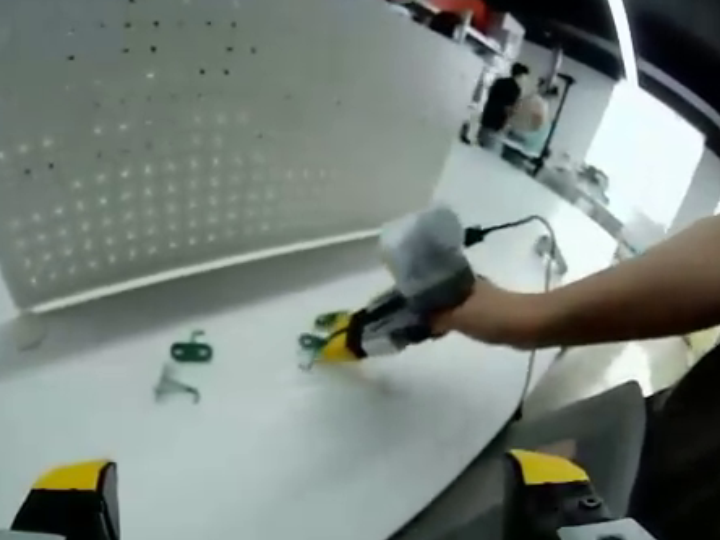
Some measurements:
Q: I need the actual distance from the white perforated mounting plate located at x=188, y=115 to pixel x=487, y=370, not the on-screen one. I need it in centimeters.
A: 47.2
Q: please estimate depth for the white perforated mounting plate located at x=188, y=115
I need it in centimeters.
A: 29.3
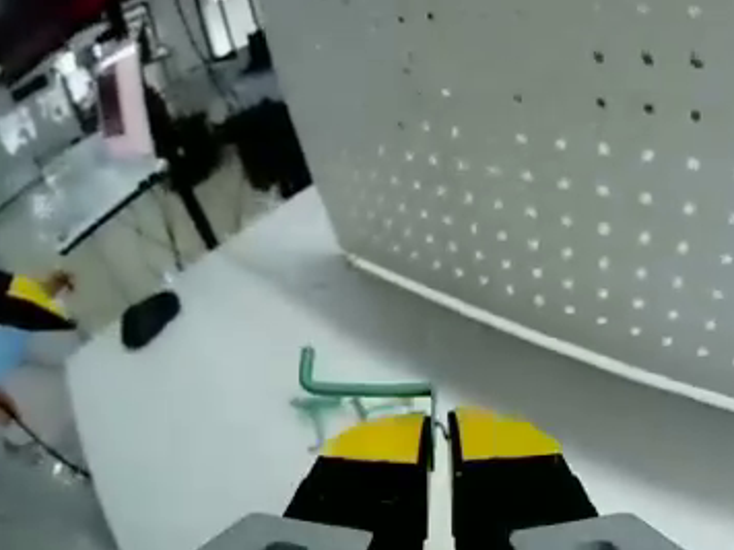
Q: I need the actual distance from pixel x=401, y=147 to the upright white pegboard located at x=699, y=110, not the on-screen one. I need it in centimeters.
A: 21.9
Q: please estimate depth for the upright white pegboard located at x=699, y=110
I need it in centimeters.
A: 14.2
